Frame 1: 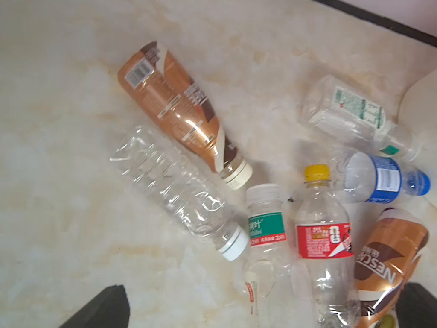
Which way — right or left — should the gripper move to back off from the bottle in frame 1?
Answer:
right
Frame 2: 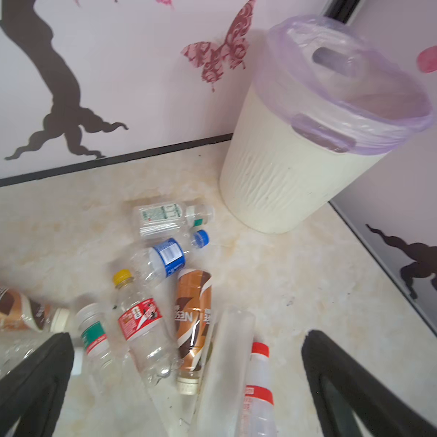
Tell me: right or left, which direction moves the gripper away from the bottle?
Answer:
right
